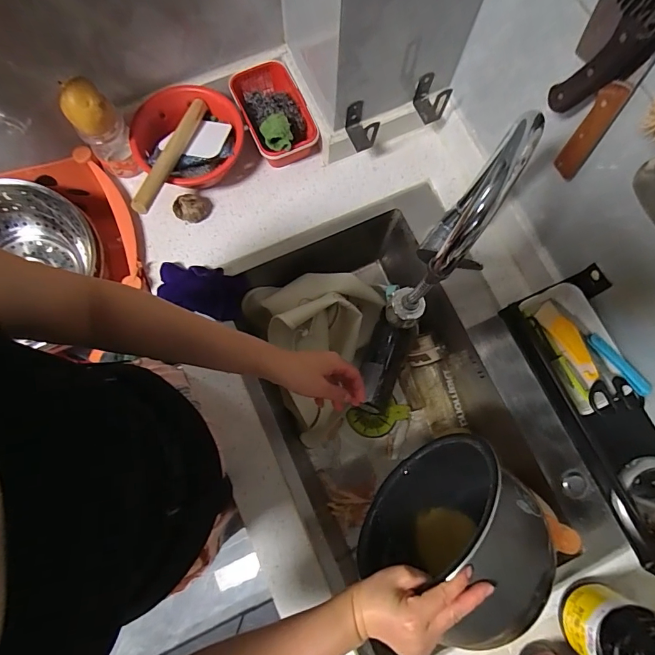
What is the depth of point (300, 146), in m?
0.67
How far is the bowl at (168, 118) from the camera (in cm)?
68.3
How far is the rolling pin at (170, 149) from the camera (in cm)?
63.7
